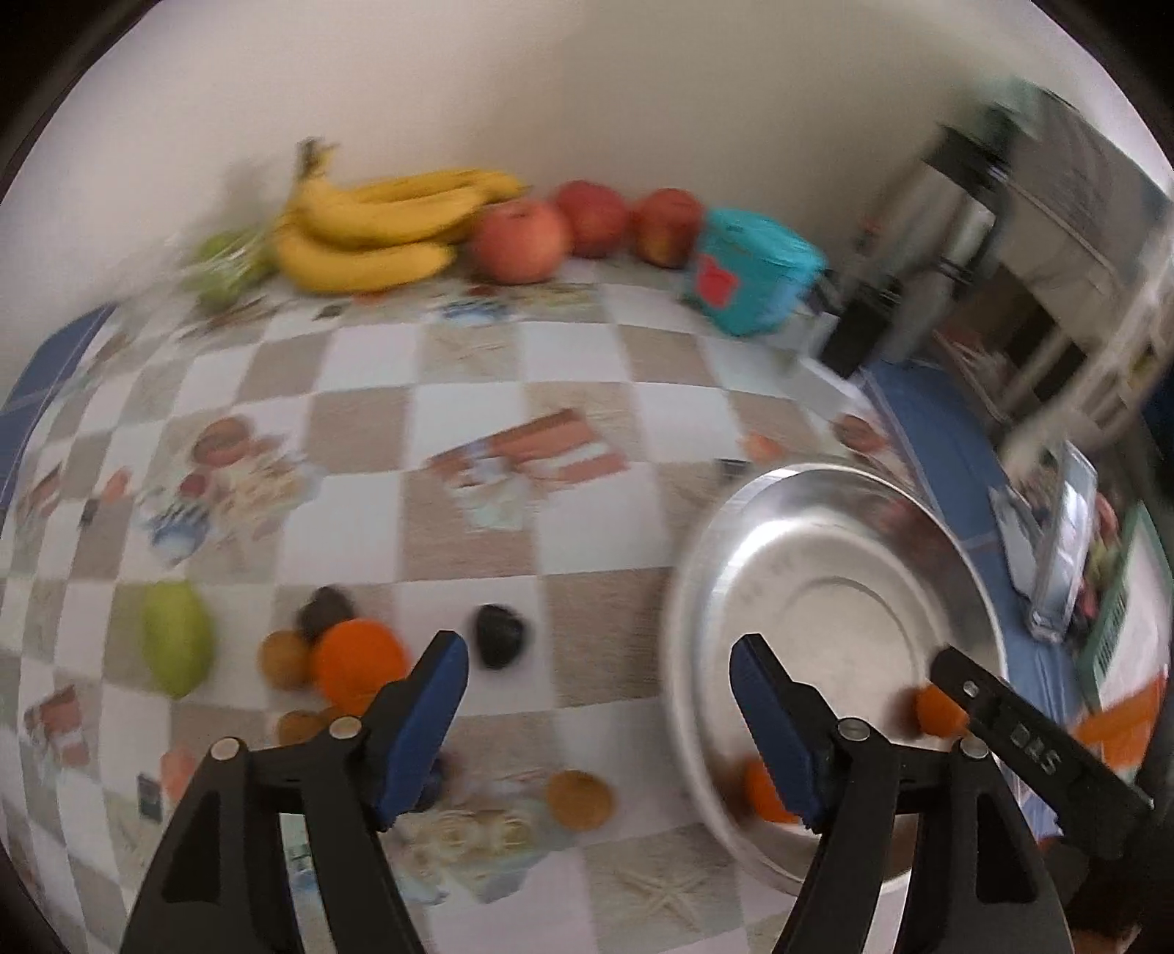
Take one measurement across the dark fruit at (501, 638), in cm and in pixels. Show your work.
Real size ≈ 2.6 cm
Opposite edges: (494, 604), (507, 667)
Size in pixels = √((507 - 494)² + (667 - 604)²) = 64 px
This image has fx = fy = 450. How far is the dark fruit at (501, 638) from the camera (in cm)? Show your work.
Distance from the camera = focal length · real size / size in pixels = 450 · 2.6 / 64 = 18.3 cm
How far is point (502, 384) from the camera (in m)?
0.257
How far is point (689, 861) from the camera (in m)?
0.148
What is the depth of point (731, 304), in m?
0.308
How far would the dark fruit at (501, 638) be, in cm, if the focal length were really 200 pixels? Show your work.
Distance from the camera = focal length · real size / size in pixels = 200 · 2.6 / 64 = 8.1 cm
